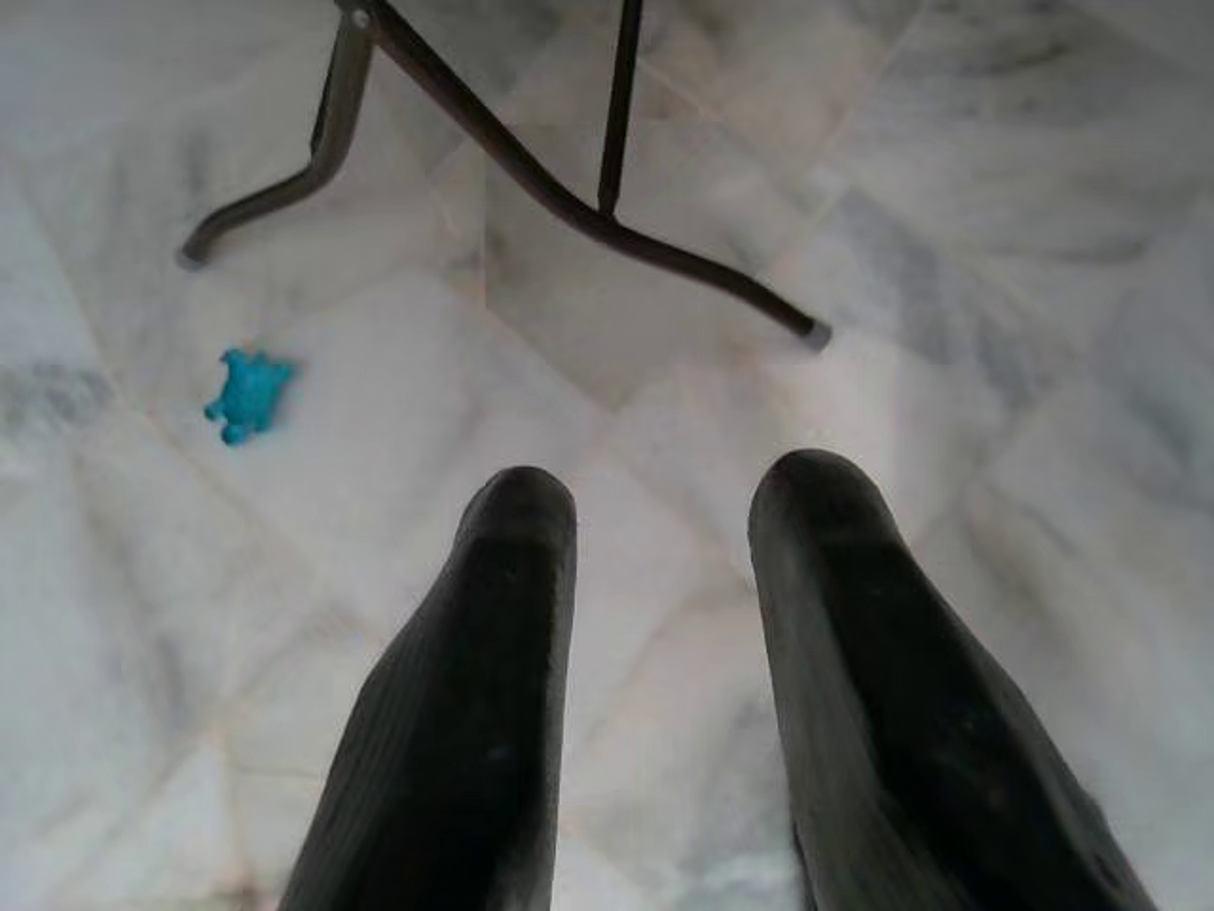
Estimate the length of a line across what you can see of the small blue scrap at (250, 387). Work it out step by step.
Real size ≈ 9.5 cm
Opposite edges: (232, 444), (263, 351)
Apparent size = √((263 − 232)² + (444 − 351)²) = 98 px
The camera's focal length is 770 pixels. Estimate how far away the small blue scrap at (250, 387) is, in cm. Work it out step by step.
Distance from the camera = focal length × real size / apparent size = 770 × 9.5 / 98 = 74.6 cm
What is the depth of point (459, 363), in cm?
74.0
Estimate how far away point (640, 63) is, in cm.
83.0
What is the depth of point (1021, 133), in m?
0.82
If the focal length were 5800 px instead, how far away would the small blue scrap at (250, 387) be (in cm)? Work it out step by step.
Distance from the camera = focal length × real size / apparent size = 5800 × 9.5 / 98 = 562.2 cm
